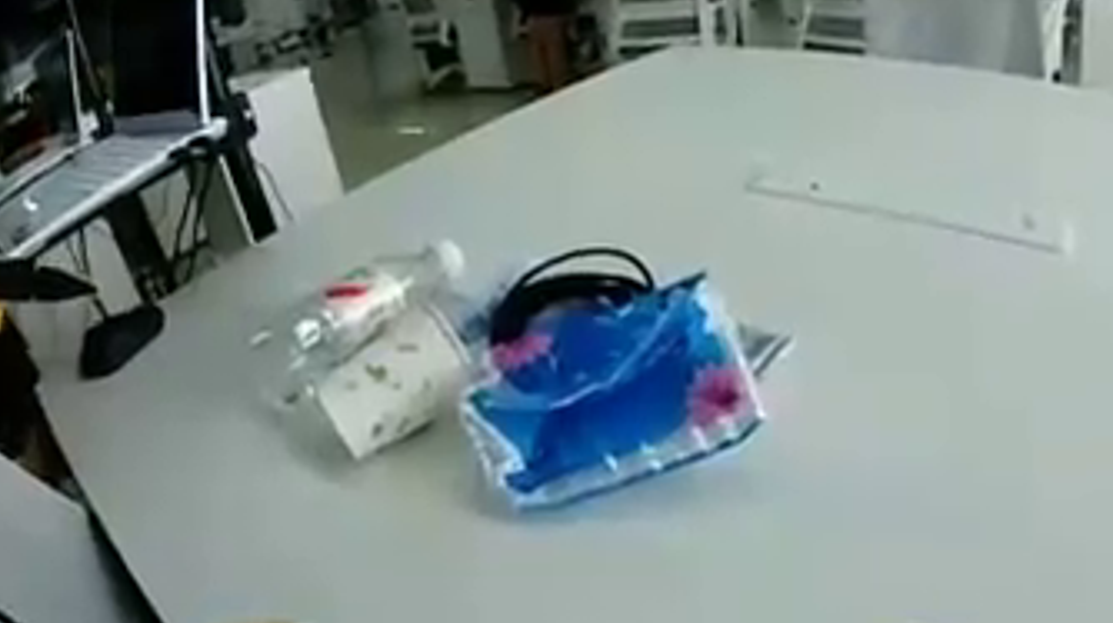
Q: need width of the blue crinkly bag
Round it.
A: 14 centimetres
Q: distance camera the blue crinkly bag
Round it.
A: 34 centimetres
